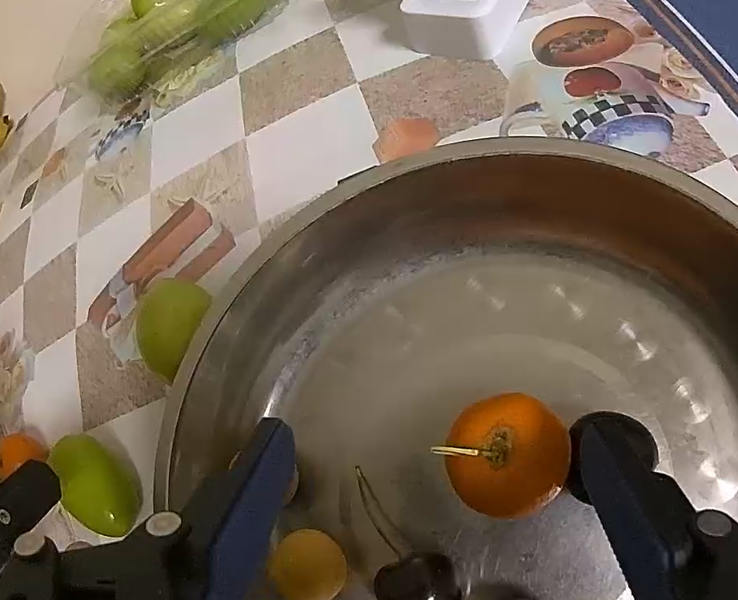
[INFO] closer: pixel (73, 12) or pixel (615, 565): pixel (615, 565)
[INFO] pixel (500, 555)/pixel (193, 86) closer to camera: pixel (500, 555)
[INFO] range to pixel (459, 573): 6 inches
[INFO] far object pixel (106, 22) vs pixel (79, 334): pixel (106, 22)
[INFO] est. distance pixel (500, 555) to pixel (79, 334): 9 inches
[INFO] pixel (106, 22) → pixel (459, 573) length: 17 inches
